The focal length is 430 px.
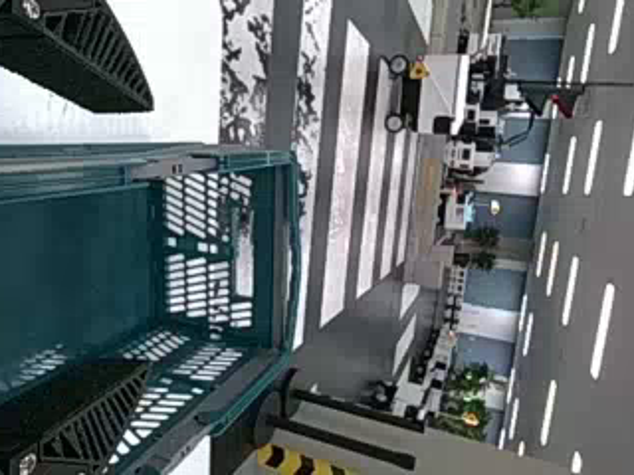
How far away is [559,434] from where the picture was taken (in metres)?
6.755

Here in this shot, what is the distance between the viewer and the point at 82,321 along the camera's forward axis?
372 millimetres

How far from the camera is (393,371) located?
278.70 inches

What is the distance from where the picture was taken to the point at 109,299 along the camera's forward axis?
1.302 feet

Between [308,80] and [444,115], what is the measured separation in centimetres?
200.9

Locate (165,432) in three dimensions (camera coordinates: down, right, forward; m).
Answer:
(0.135, -0.105, 0.295)

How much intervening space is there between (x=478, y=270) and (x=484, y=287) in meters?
0.619

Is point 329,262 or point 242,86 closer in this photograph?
point 242,86

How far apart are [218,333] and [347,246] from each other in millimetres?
3192

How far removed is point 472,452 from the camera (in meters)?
2.703

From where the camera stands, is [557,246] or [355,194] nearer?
[355,194]

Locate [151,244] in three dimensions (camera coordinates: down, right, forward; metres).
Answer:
(0.007, -0.171, 0.441)

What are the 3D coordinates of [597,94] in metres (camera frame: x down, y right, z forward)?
(-2.563, 4.987, 7.616)

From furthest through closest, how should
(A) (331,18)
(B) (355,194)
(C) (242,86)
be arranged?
(B) (355,194), (A) (331,18), (C) (242,86)

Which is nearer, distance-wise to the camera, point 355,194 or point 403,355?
point 355,194

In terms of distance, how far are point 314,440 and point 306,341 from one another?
0.677 m

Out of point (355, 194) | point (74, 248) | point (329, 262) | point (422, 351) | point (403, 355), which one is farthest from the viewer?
point (422, 351)

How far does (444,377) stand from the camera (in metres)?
9.359

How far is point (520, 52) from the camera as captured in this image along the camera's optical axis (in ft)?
40.942

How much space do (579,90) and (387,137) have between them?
2909mm

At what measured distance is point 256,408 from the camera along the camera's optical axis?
8.009ft

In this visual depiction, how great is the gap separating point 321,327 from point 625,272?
3994mm

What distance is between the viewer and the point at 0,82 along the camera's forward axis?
0.280 metres
